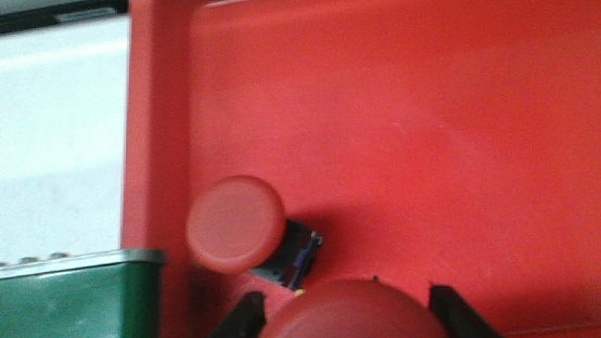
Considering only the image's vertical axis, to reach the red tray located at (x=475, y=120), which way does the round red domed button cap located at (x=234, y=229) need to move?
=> up
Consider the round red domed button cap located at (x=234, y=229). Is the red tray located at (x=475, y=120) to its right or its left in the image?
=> right
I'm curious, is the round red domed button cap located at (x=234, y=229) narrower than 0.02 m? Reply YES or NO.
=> NO
